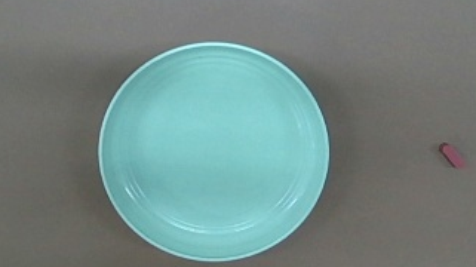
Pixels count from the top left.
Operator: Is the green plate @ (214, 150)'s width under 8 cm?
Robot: no
